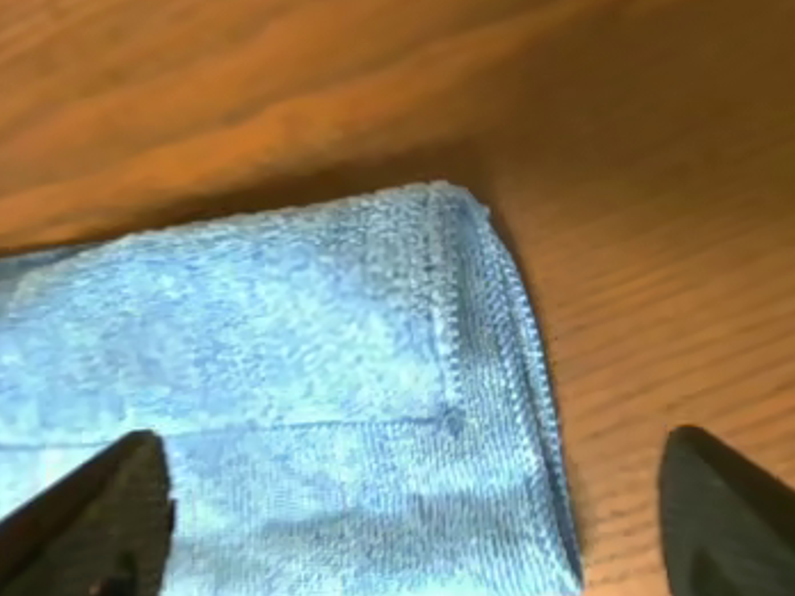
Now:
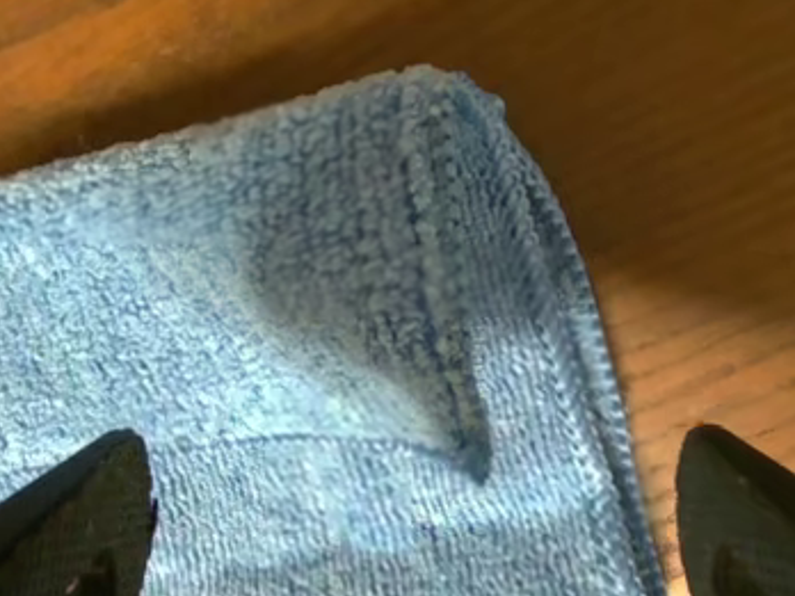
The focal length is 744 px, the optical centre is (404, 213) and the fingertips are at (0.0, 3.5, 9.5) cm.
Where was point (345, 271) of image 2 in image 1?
[385, 297]
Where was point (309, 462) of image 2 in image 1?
[339, 444]
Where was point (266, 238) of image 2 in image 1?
[337, 275]
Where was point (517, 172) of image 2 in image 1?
[494, 255]
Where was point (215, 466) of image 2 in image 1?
[271, 446]
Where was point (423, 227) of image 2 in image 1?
[434, 273]
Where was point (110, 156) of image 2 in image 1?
[236, 220]
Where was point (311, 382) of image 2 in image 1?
[350, 379]
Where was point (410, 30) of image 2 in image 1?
[429, 161]
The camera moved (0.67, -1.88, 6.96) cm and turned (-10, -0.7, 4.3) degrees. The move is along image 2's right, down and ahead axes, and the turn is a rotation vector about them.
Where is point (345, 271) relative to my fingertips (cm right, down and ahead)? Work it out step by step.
In image 1: (385, 297)
Lens distortion: small
Without the rotation = (385, 297) rotated by (10, 0.7, -4.3) degrees = (396, 168)
Disparity in y = 168 - 271 = -103 px
Pixels from centre = 168 - 213 = -45 px
Depth = (focal length × move down - pixels from centre × move ahead) / disparity = (744 × (-1.88) - (-45) × 6.96) / (-103) = (-1398.72 - (-313.2)) / (-103) = -1085.52 / (-103) = 10.5 cm
Right of the camera = (x - centre x) × depth / focal length = (345 - 404) × 10.5 / 744 = -0.8 cm
Down from the camera = (y - centre y) × depth / focal length = (271 - 213) × 10.5 / 744 = 0.8 cm
From the fingertips = (right, down, depth) - fingertips = (-0.8, 0.8, 10.5) - (0.0, 3.5, 9.5) = (-0.8, -2.7, 1.0) cm
Between the fingers? no
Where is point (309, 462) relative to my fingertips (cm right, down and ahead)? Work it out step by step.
In image 1: (339, 444)
Lens distortion: small
Without the rotation = (339, 444) rotated by (10, 0.7, -4.3) degrees = (363, 311)
Disparity in y = 311 - 462 = -151 px
Pixels from centre = 311 - 213 = 98 px
Depth = (focal length × move down - pixels from centre × move ahead) / disparity = (744 × (-1.88) - 98 × 6.96) / (-151) = (-1398.72 - 682.08) / (-151) = -2080.8 / (-151) = 13.8 cm
Right of the camera = (x - centre x) × depth / focal length = (309 - 404) × 13.8 / 744 = -1.8 cm
Down from the camera = (y - centre y) × depth / focal length = (462 - 213) × 13.8 / 744 = 4.6 cm
From the fingertips = (right, down, depth) - fingertips = (-1.8, 4.6, 13.8) - (0.0, 3.5, 9.5) = (-1.8, 1.1, 4.3) cm
Between the fingers? no
